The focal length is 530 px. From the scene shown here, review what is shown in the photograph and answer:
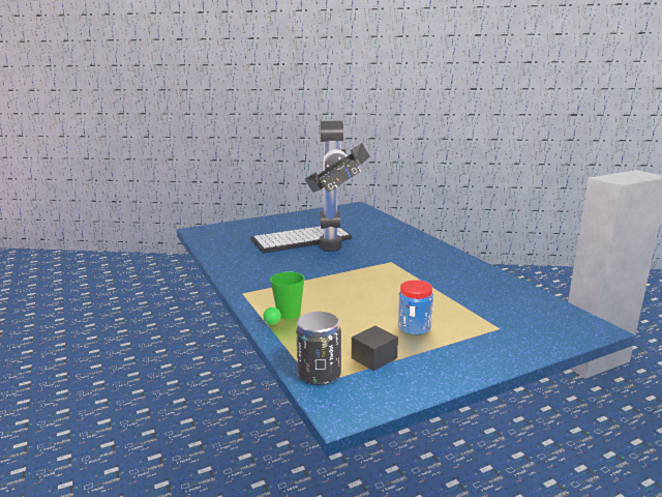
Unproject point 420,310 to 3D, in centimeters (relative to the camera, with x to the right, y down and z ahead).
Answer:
(18.8, 12.9, 112.2)

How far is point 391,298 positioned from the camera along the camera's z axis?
131.7 cm

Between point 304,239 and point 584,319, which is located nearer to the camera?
point 584,319

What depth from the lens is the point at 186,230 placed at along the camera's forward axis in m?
1.828

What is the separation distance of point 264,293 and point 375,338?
1.335 feet

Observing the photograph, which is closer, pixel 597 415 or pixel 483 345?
pixel 483 345

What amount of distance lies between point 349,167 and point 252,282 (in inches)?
17.72

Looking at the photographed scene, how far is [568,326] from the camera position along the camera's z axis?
117.9 centimetres

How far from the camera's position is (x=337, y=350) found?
0.973 metres

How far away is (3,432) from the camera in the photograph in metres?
2.196

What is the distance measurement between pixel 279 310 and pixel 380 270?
37.2 cm

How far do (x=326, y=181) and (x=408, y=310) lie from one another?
32.4cm

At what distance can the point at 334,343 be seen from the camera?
3.151ft

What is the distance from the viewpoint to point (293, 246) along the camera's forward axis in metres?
1.647

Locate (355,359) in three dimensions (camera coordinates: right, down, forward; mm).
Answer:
(48, 220, 1057)

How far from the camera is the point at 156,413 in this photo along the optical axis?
7.536 ft

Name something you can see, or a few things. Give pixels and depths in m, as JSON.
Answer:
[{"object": "jar", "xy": [319, 348], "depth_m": 0.950}, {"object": "box", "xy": [339, 175], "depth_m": 1.152}, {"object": "keyboard", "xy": [293, 239], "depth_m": 1.678}, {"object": "cup", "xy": [288, 293], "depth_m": 1.191}]

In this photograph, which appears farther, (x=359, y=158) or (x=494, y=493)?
(x=494, y=493)
